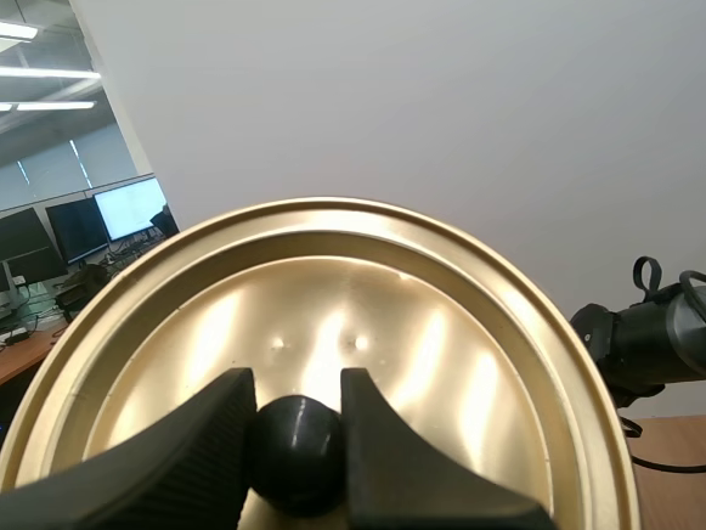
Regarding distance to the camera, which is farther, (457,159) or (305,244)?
(457,159)

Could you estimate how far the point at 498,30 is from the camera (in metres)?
0.520

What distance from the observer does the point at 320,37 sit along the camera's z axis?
0.564 metres

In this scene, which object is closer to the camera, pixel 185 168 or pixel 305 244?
pixel 305 244

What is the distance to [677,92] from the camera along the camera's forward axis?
0.500m

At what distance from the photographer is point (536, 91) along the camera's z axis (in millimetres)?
533

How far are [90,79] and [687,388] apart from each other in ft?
14.135

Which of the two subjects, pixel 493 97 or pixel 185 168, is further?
pixel 185 168

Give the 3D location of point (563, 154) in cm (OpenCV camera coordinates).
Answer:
(24.4, -12.8, 54.9)

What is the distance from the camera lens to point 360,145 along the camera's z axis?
0.602 m

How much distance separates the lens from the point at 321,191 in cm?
63.5

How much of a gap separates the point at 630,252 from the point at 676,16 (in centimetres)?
25.3

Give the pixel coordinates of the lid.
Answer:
(438,344)

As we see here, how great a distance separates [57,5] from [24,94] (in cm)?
70.8

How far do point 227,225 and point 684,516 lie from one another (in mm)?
583

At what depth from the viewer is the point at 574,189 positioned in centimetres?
55.9

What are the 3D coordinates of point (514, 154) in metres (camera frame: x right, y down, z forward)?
(0.192, -0.131, 0.562)

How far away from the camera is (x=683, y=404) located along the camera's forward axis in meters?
0.618

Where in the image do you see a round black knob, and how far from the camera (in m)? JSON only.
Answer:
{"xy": [298, 456], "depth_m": 0.106}
